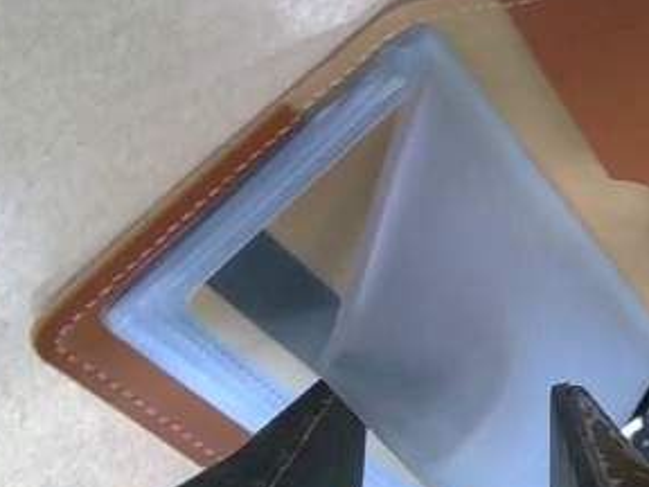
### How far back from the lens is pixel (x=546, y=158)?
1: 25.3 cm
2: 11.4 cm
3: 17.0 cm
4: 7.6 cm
3: 17.0 cm

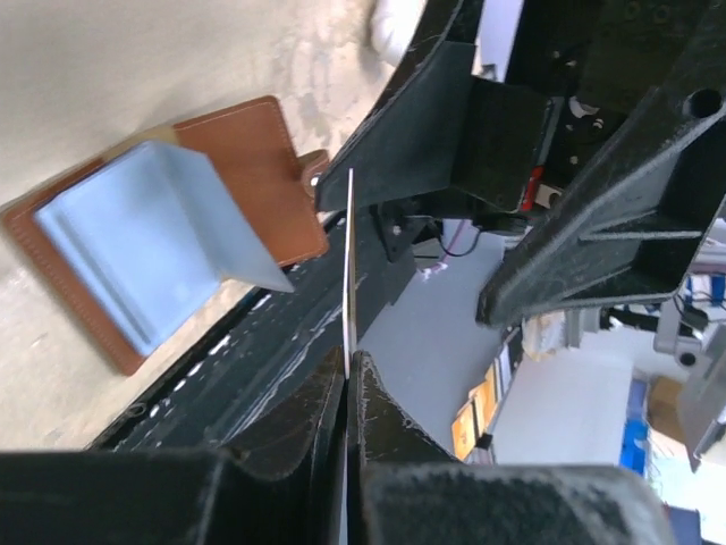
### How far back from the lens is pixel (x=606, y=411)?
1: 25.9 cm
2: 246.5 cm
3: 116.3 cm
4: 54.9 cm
2: 246.5 cm

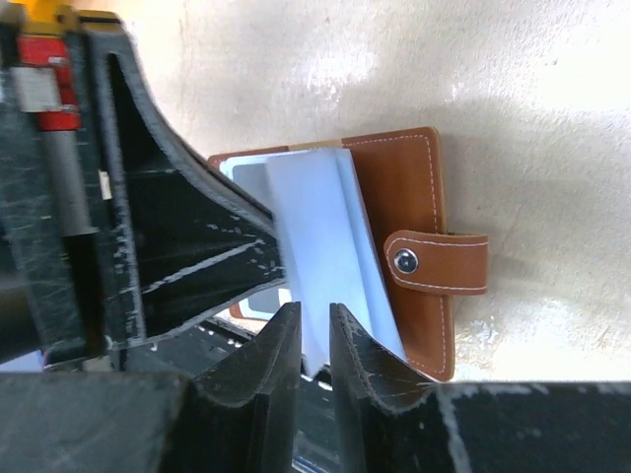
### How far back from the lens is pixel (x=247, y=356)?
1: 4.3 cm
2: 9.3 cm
2: 9.3 cm

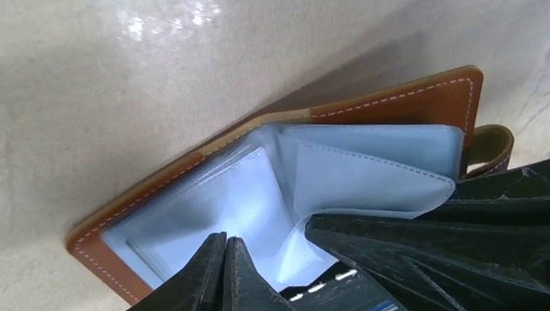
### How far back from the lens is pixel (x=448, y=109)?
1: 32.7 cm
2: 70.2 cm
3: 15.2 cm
3: 15.2 cm

